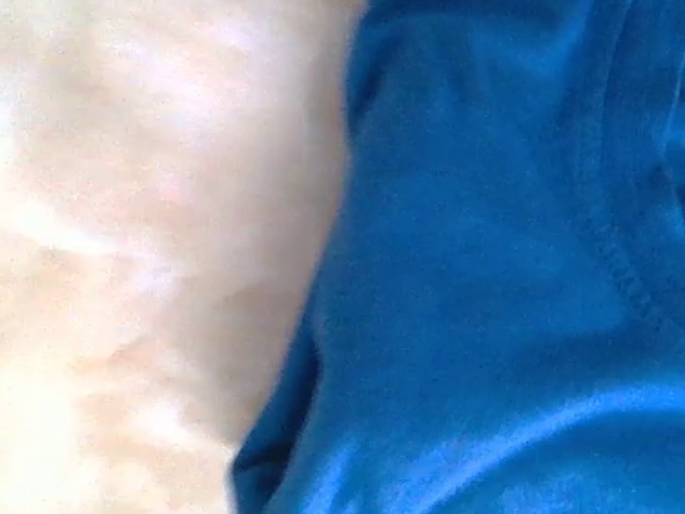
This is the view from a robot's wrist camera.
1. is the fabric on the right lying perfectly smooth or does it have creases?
Has some soft creases
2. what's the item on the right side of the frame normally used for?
It looks like a T-shirt, which is worn as clothing on the upper body.
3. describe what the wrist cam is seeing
A close-up of a blue garment, apparently a T-shirt, fills the right side of the frame, with a curved stitched seam near the right edge. The left side is a pale, cream-coloured surface that is blurry and overexposed in places.
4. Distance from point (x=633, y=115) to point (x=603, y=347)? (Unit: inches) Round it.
The estimated distance from point (x=633, y=115) to point (x=603, y=347) is 2 inches.
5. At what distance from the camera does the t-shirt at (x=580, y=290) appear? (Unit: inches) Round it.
The picture puts the t-shirt at (x=580, y=290) at a depth of 6 inches.
